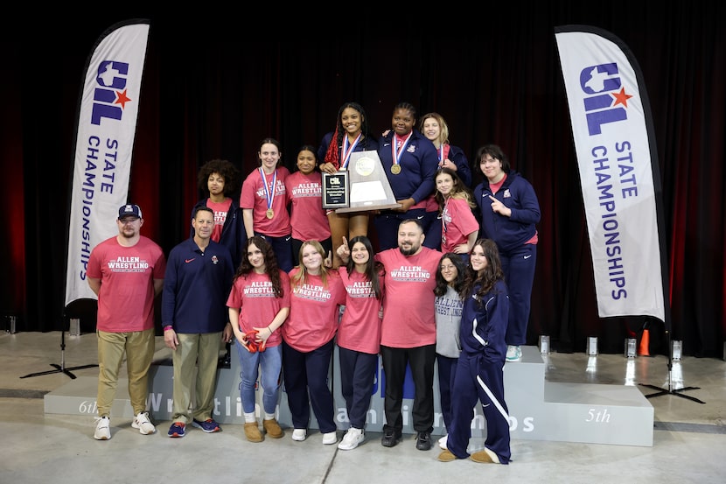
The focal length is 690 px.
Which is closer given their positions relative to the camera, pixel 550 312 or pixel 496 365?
pixel 496 365

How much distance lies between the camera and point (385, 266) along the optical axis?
4.43 metres

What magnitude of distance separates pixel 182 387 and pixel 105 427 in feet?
1.83

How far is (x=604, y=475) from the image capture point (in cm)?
405

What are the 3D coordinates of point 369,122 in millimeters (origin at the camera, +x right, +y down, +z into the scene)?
(65, -1173, 6809)

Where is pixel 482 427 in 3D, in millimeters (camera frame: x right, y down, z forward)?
(804, 1249, 4648)

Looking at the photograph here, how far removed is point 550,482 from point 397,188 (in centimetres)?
214

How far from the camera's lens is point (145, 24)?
573 centimetres

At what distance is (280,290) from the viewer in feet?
14.7

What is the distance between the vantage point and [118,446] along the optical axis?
4434 mm

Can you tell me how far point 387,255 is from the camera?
14.7ft

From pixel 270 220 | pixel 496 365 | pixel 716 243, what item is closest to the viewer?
pixel 496 365

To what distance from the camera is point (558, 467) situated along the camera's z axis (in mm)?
4156

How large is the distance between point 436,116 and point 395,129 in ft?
1.18

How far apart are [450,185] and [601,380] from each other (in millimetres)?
2520

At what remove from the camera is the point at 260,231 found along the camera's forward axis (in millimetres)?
5102

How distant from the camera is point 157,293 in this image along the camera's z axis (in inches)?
187

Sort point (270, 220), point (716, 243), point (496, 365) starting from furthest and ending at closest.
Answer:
point (716, 243), point (270, 220), point (496, 365)

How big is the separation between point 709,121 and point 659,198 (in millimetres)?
1938

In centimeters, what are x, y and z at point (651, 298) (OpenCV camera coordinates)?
(223, 44, 533)

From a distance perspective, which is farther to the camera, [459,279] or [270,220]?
[270,220]

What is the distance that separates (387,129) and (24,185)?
401cm
